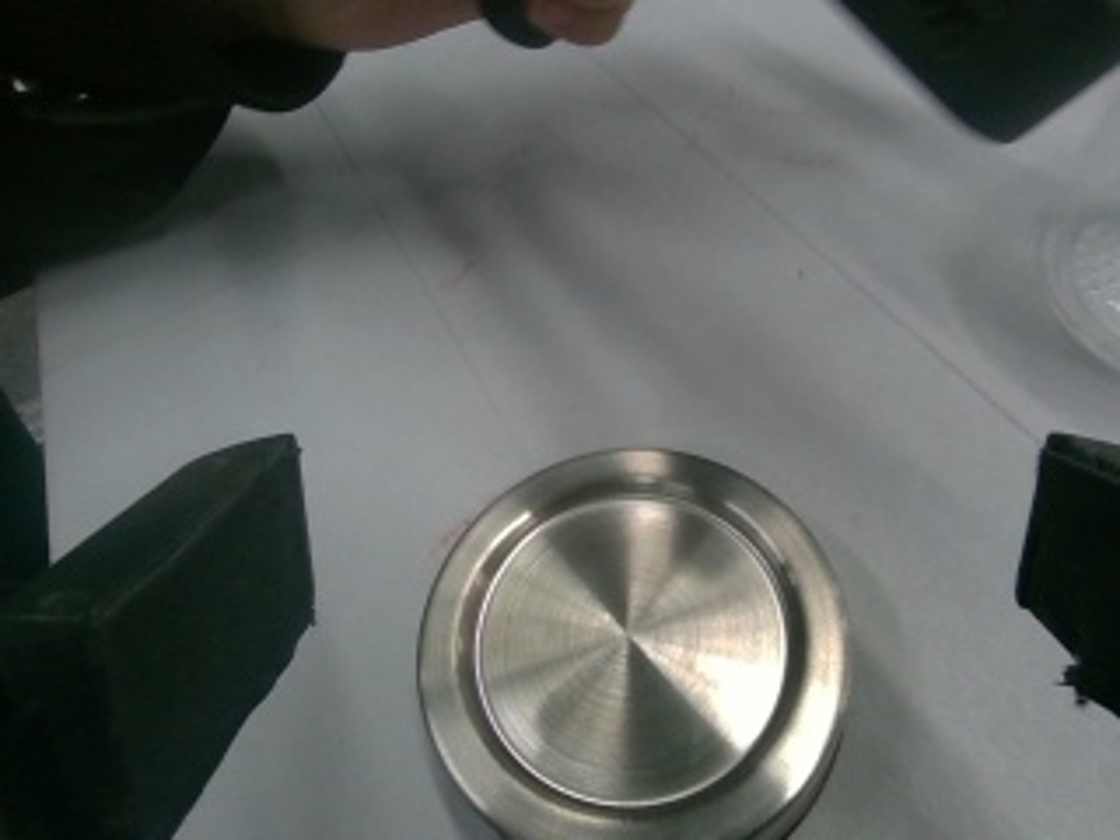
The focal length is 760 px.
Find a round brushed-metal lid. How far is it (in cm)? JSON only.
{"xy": [635, 635], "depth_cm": 12.7}
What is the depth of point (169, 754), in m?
0.06
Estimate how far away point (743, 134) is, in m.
0.23
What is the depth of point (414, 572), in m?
0.16
